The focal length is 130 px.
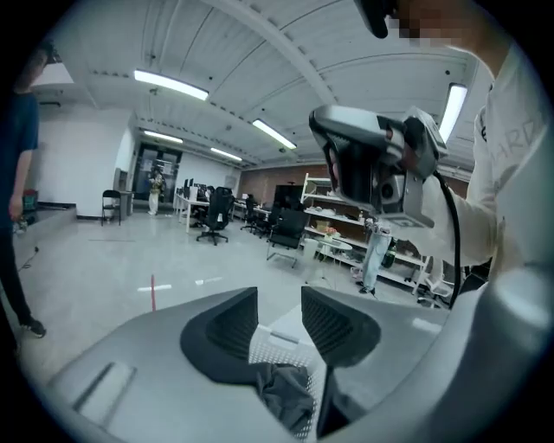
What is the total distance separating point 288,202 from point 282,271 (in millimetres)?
2365

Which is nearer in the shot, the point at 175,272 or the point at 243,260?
the point at 175,272

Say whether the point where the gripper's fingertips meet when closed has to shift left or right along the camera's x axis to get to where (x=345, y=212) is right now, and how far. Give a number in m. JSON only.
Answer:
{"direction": "right", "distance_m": 1.725}

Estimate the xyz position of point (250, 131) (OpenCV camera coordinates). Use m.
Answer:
(-0.729, -2.350, 2.889)

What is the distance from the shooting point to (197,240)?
7.976 feet

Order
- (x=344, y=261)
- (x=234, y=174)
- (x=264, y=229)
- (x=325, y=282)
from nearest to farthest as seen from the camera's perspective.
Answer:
(x=325, y=282)
(x=344, y=261)
(x=264, y=229)
(x=234, y=174)

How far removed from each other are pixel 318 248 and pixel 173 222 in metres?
4.044

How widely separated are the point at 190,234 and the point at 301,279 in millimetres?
2570

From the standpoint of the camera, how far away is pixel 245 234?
12.616 ft

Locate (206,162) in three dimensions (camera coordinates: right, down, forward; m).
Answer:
(-3.234, -2.720, 5.077)

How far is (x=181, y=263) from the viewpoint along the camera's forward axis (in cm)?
154.2

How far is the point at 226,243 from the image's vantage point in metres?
2.723

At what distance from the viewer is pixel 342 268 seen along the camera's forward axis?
101.89 inches

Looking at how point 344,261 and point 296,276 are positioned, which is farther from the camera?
point 344,261

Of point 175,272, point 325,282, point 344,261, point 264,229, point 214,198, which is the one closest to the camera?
point 175,272

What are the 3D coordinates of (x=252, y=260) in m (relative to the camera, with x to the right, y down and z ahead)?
(-0.475, 0.664, 2.231)

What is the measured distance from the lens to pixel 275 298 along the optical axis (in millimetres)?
1387

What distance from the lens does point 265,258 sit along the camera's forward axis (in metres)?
2.448

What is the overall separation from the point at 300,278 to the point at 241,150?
4991mm

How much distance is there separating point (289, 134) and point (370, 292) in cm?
388.9

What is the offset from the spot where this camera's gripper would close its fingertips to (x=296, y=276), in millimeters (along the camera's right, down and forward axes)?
(266, 797, 1885)

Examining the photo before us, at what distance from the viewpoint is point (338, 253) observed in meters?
2.875

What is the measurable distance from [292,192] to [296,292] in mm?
2979

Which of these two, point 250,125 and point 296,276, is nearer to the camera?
point 296,276

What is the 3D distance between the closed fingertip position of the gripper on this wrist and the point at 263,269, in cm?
203.2

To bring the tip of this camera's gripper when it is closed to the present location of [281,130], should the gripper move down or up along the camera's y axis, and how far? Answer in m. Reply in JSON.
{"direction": "up", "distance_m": 2.404}

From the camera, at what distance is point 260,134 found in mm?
3098
